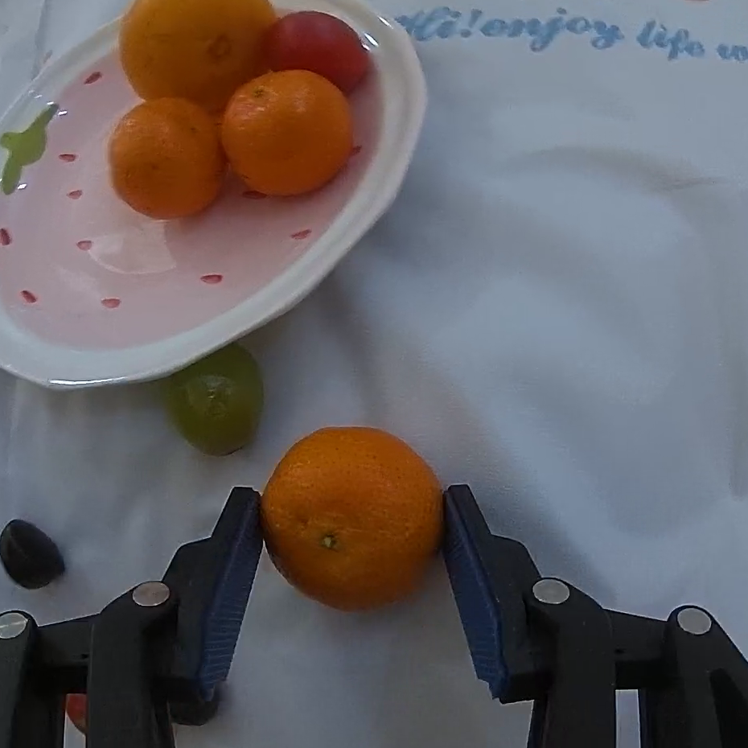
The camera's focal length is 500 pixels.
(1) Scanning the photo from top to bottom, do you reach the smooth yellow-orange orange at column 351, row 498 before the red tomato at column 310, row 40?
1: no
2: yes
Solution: 1: no
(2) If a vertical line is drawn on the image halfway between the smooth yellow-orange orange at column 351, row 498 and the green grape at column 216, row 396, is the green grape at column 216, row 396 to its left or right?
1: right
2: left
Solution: 2: left
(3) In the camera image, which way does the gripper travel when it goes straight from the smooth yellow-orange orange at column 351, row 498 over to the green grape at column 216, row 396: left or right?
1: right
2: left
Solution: 2: left
